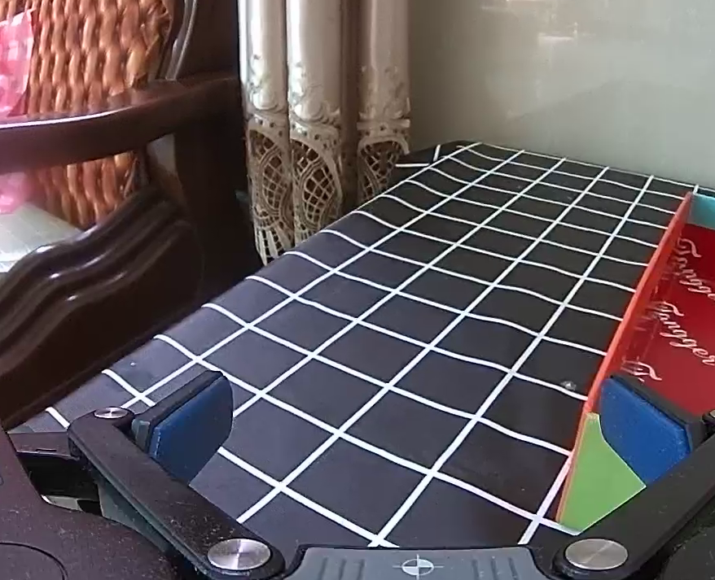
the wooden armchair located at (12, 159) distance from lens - 465 mm.
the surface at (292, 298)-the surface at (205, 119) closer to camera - The surface at (292, 298).
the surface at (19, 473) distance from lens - 76 mm.
